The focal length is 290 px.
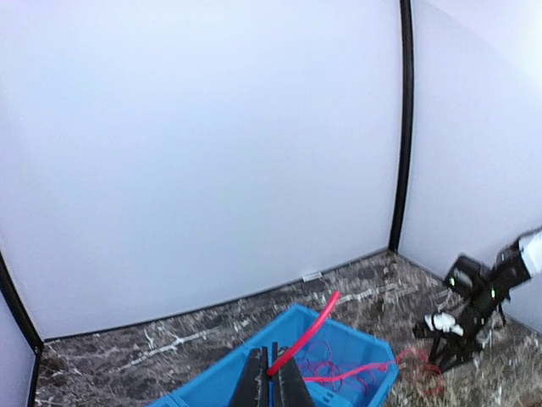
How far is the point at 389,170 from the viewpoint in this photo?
0.912 m

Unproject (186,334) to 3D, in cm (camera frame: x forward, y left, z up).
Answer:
(61.2, 17.9, -30.0)

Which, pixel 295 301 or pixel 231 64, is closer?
pixel 231 64

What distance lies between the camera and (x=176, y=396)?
0.343m

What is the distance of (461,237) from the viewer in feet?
2.482

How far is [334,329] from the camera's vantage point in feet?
1.603

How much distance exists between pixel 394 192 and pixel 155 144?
2.581 feet

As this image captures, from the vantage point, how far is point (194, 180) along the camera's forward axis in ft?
2.073

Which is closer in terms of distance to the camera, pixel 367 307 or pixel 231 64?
pixel 231 64

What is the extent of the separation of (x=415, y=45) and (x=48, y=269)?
1.223m

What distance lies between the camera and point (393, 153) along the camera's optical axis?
89.6cm

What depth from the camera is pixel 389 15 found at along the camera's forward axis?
731mm

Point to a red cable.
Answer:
[306, 335]

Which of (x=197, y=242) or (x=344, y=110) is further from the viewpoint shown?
(x=344, y=110)

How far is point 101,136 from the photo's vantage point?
20.22 inches

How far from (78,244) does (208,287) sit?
0.344 m

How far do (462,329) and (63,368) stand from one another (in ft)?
2.693

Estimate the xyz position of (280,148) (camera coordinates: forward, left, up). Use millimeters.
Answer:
(705, -41, 137)
